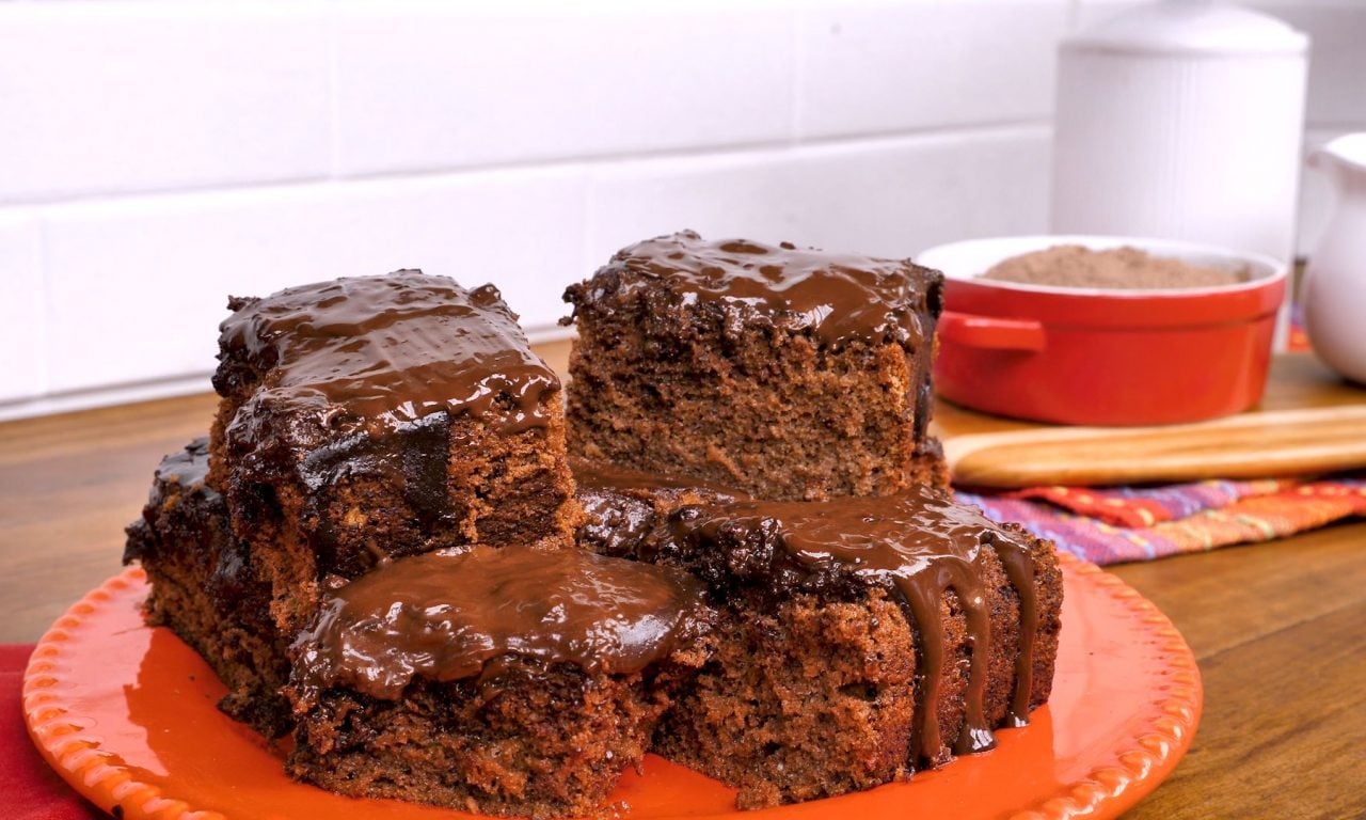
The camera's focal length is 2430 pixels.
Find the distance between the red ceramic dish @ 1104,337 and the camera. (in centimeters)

72.1

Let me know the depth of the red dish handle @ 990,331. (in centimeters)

72.2

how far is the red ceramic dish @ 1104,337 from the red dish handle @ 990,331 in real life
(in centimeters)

3.4

